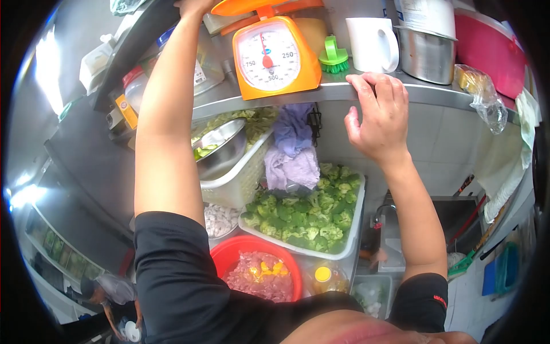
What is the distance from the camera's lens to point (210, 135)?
431 mm

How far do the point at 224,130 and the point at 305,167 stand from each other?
0.21 meters

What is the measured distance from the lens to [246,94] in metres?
0.26

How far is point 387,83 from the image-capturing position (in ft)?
0.57

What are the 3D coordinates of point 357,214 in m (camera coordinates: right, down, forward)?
(0.254, 0.156, 0.507)

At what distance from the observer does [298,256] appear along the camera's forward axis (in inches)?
28.05

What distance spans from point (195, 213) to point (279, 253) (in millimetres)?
568

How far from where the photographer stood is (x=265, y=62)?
22.3 centimetres

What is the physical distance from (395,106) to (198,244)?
283 millimetres

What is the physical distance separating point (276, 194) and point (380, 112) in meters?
0.52

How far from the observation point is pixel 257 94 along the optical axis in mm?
256

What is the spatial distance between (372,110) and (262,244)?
652 mm

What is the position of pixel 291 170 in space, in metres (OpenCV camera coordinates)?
(0.031, 0.011, 0.403)

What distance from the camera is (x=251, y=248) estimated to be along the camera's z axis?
72.0 cm

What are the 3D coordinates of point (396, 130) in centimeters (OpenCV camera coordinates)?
(16.2, -4.9, 19.9)

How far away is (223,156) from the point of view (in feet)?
1.08

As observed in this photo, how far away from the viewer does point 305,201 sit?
580mm
